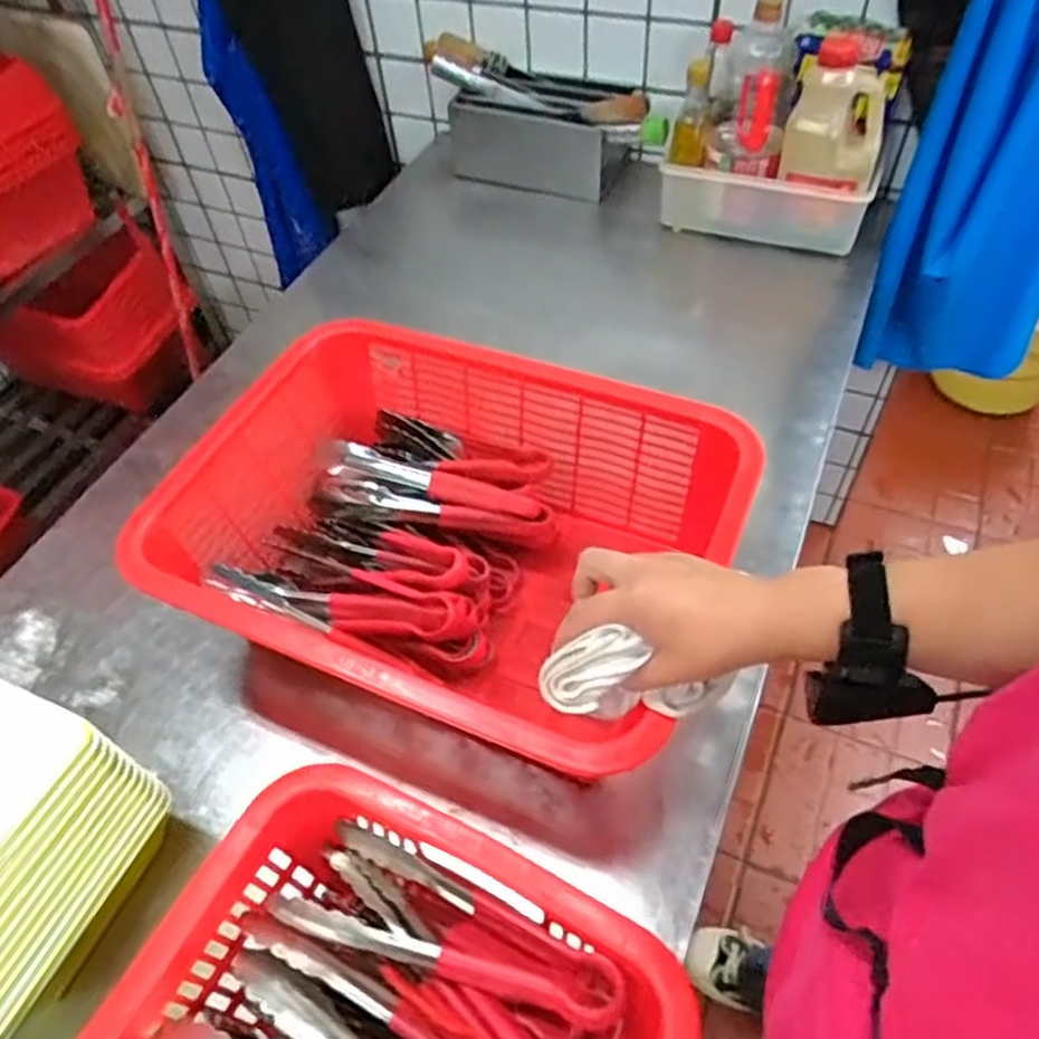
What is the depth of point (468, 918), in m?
0.466
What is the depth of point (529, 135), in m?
1.142
